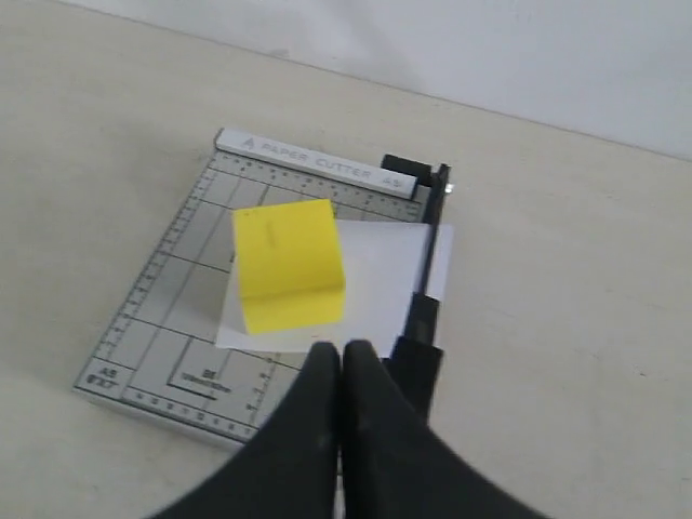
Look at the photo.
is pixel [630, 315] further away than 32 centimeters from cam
Yes.
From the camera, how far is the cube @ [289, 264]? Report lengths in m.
0.308 meters.
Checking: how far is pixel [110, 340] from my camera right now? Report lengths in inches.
13.4 inches.
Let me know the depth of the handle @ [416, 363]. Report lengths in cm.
22.1 centimeters.
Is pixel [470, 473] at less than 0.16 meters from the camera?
Yes.
